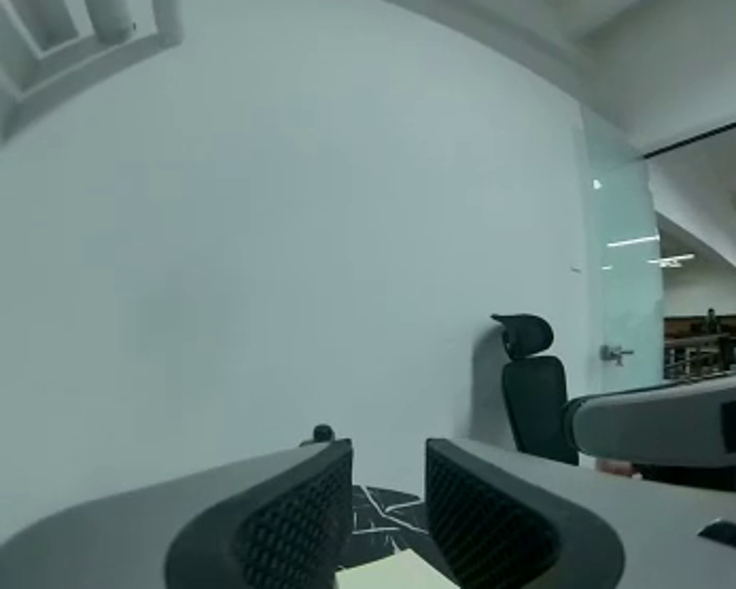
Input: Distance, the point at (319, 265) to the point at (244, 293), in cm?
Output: 25.5cm
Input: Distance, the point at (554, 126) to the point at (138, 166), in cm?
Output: 216.7cm
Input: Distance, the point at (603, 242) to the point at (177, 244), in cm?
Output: 218.5cm
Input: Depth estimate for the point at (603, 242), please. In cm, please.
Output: 168.2cm
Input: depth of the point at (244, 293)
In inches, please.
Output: 37.9in
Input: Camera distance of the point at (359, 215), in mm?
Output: 1131mm
